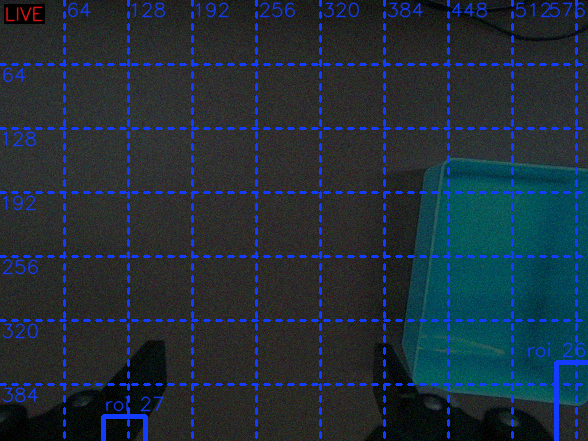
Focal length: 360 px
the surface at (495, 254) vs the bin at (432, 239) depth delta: 9.7cm.
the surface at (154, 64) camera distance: 55.8cm.
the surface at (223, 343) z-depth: 60.3cm.
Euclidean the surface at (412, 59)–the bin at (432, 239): 28.3cm.
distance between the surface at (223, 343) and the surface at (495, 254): 47.0cm.
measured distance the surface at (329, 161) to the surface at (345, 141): 4.1cm.
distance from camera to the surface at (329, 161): 56.4cm.
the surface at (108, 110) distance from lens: 56.9cm.
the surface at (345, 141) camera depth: 55.9cm.
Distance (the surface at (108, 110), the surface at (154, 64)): 10.5cm.
